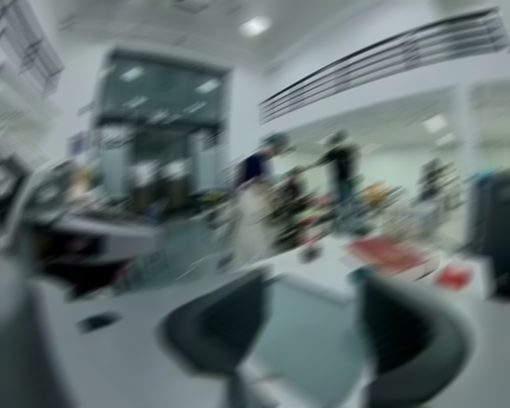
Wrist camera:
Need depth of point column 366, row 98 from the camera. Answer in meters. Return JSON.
{"answer_m": 2.57}
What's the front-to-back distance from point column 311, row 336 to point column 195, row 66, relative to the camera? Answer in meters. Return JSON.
{"answer_m": 4.57}
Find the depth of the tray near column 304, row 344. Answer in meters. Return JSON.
{"answer_m": 0.30}
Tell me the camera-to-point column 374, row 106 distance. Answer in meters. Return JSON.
{"answer_m": 2.62}
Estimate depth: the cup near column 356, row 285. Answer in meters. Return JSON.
{"answer_m": 0.28}
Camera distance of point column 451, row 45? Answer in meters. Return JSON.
{"answer_m": 1.11}
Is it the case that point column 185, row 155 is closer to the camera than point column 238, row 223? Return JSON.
{"answer": false}
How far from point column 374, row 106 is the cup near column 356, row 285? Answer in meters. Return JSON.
{"answer_m": 3.62}
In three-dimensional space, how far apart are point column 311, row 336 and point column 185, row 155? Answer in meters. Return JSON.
{"answer_m": 5.61}
